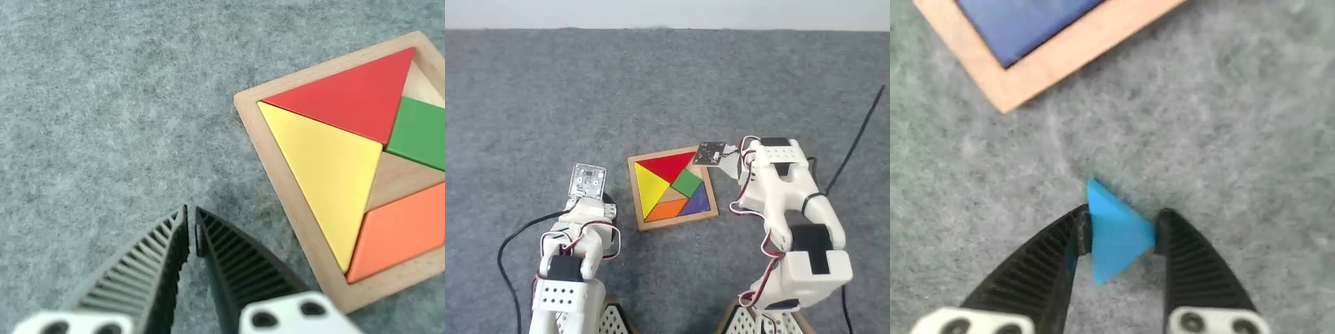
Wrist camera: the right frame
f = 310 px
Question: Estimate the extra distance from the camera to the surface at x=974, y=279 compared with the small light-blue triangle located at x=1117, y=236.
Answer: Approximately 0.9 inches.

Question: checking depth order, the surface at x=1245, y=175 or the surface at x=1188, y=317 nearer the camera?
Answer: Should be the surface at x=1188, y=317.

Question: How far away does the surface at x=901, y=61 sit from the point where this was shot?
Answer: Estimated at 4.0 inches.

